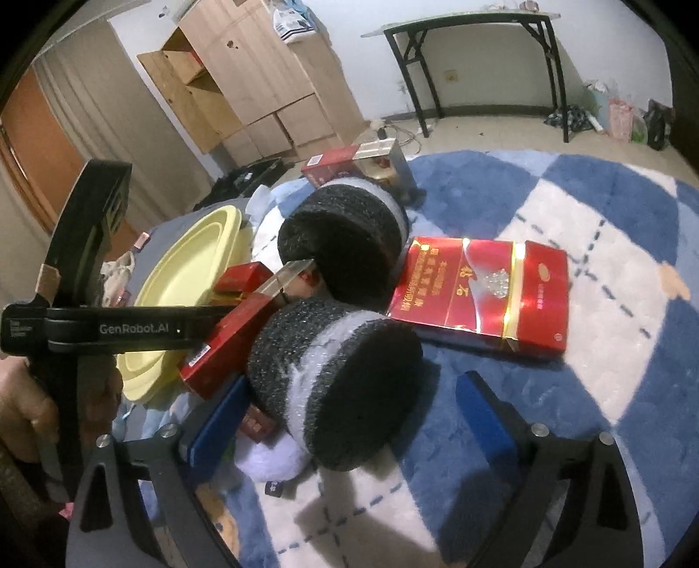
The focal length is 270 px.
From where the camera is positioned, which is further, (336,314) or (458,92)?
(458,92)

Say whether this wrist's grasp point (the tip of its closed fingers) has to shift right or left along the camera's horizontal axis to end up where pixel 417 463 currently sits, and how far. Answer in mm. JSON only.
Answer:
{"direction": "right", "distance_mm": 40}

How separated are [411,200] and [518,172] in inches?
4.59

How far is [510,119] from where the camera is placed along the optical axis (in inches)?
48.41

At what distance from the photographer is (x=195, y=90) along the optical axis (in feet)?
4.64

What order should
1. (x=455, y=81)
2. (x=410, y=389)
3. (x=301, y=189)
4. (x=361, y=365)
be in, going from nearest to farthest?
(x=361, y=365) < (x=410, y=389) < (x=301, y=189) < (x=455, y=81)

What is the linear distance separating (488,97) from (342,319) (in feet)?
6.72

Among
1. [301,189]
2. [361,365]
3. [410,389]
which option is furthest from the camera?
[301,189]

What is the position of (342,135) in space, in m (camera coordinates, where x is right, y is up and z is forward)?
(-0.035, 1.133, 1.625)

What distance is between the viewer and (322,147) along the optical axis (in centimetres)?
170.8

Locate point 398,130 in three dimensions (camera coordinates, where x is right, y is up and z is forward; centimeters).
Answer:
(34.0, 115.8, 157.0)

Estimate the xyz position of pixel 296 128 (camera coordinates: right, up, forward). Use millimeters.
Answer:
(-353, 1200, 1598)

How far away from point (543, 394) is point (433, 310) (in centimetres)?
8.6

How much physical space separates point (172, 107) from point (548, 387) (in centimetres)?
238.2

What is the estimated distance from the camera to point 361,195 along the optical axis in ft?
0.51

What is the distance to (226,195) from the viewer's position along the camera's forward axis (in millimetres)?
1659

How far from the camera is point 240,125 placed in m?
1.67

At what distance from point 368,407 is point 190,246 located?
19.55 inches

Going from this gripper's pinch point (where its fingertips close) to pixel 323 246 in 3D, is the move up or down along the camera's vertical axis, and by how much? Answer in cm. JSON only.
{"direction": "up", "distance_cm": 6.8}

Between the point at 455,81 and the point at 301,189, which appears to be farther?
the point at 455,81

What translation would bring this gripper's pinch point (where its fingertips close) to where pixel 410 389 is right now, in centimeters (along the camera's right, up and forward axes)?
(3.2, -1.1, 1.0)

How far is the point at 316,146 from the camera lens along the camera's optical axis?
170.7 cm

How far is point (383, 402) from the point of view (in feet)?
0.39

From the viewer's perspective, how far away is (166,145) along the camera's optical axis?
1455 mm

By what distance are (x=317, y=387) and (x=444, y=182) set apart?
244 mm

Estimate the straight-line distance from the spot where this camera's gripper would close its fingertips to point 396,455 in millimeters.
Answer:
67
